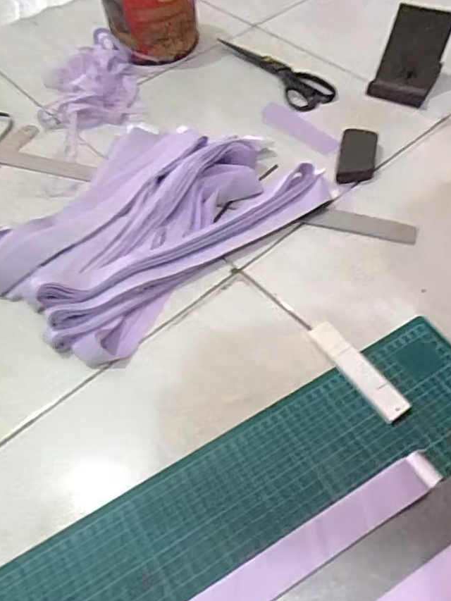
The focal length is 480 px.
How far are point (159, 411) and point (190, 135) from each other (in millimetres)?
397

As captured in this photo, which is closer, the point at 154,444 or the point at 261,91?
the point at 154,444

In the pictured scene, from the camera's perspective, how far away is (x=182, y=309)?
1.730 feet

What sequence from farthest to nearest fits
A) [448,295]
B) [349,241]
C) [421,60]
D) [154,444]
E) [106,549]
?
[421,60] > [349,241] > [448,295] > [154,444] > [106,549]

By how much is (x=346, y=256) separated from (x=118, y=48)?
52.3cm

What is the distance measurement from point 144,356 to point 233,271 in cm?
14.0

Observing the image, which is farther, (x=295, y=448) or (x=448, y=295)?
(x=448, y=295)

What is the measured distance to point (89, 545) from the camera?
391 millimetres

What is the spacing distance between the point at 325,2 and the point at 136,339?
0.795 meters

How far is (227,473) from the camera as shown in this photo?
16.41 inches

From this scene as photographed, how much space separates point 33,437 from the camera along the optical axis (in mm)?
453

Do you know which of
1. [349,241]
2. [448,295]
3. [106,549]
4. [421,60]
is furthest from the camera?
[421,60]

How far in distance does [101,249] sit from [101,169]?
5.98 inches

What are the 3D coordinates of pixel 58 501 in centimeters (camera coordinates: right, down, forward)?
(-14.5, 17.5, 41.9)

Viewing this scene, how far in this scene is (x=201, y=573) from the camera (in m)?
0.373

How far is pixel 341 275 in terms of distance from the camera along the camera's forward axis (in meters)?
0.538

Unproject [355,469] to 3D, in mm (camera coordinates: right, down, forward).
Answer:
(114, 148, 412)

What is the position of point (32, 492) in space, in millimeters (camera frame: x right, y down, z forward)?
(-169, 169, 425)

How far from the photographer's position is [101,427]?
0.453 m

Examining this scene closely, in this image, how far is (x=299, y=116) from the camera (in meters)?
0.710

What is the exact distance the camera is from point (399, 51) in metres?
0.708

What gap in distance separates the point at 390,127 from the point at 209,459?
0.514 meters
